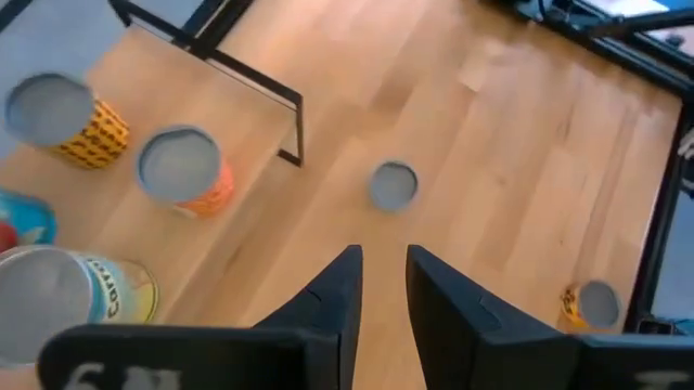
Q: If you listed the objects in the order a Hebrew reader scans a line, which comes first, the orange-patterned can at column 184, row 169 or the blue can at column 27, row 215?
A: the orange-patterned can
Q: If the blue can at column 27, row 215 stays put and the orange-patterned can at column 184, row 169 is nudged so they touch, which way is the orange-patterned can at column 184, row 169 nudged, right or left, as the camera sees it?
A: left
